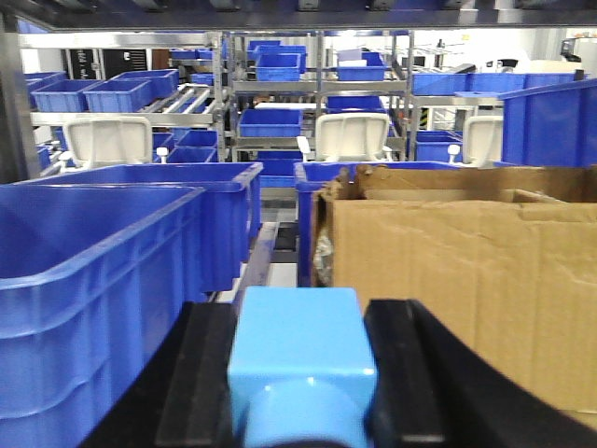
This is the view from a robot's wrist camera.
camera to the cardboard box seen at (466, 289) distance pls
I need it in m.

0.345 metres.

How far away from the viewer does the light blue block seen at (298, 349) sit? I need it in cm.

Maybe 9.3 centimetres.

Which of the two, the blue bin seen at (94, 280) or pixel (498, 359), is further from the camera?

It's pixel (498, 359).

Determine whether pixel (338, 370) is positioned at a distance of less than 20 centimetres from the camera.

Yes.

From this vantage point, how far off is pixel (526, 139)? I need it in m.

Roughly 0.956 metres from the viewpoint.

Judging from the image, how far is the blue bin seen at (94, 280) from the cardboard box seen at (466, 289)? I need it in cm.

roughly 25.9 centimetres

